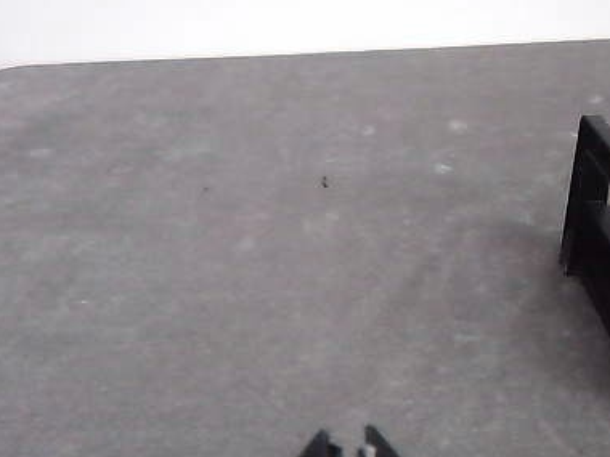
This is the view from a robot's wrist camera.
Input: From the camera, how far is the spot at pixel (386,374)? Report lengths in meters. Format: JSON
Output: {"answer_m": 0.31}
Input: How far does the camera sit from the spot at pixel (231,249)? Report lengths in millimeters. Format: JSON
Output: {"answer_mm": 407}
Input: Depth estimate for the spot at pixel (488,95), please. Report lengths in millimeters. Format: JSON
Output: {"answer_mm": 583}
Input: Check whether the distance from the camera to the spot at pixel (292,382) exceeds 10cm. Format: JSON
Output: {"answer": true}
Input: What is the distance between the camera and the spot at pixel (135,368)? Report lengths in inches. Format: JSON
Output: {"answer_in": 13}
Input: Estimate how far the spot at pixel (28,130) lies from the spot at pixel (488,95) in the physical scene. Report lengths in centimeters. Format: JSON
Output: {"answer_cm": 36}
